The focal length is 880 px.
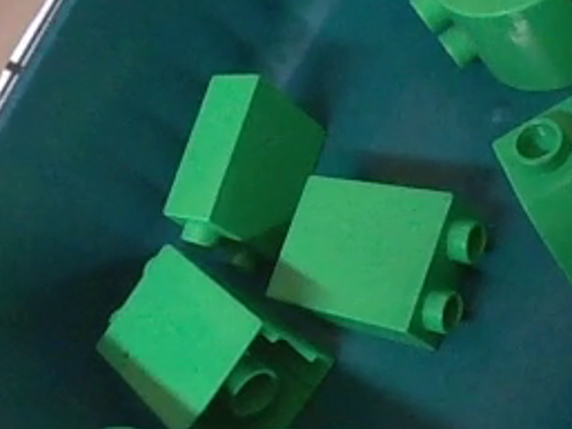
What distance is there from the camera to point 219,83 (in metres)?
0.22

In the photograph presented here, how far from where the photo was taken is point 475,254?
19.6 centimetres

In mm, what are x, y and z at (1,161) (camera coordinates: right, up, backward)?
(-70, 13, -210)

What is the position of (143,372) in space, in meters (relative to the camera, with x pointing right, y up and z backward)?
(-0.032, -0.036, -0.197)

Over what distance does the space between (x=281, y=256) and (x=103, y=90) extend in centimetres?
6.3

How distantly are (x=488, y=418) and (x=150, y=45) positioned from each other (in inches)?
4.83

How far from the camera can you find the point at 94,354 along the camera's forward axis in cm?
22.2

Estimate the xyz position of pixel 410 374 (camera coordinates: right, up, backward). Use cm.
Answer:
(2.7, -3.6, -19.8)

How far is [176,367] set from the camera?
192 mm

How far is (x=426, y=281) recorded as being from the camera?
0.612 feet

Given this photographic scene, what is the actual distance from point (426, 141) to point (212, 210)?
54 mm

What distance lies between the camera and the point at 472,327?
7.64 inches

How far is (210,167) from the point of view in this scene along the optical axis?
0.703ft

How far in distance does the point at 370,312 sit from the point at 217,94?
7.1 cm

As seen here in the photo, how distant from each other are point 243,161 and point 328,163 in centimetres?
2.7

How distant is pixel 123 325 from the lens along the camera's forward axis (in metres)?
0.20

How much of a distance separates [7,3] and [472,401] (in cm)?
31.1

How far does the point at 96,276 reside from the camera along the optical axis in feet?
0.77
